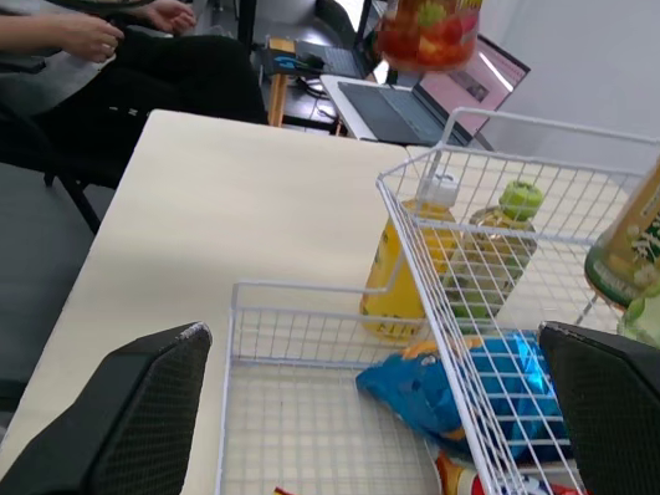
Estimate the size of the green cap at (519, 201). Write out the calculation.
Actual span ~ 3.0 cm
Endpoints: (510, 218), (530, 184)
Apparent span = sqrt((530 - 510)**2 + (218 - 184)**2) = 39 px
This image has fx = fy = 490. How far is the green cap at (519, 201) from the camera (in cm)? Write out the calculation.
Distance = focal length * actual span / apparent span = 490 * 3.0 / 39 = 37.7 cm
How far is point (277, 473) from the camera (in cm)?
31.9
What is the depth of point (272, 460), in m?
0.33
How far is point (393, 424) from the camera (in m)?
0.36
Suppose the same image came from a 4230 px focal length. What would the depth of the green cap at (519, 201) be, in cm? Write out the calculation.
Distance = focal length * actual span / apparent span = 4230 * 3.0 / 39 = 325.4 cm
